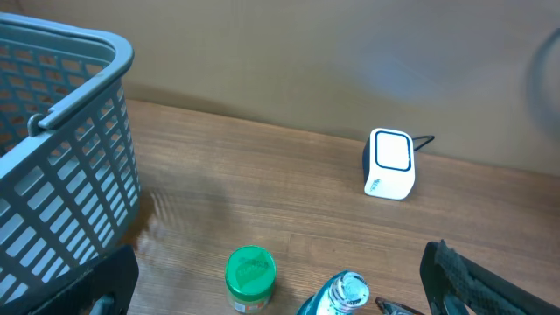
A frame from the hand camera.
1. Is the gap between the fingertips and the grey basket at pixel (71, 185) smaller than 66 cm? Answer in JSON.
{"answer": true}
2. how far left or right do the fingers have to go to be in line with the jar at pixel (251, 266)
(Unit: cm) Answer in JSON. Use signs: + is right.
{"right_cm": -3.8}
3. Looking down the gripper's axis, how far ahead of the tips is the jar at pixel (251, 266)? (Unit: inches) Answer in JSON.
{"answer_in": 7.8}
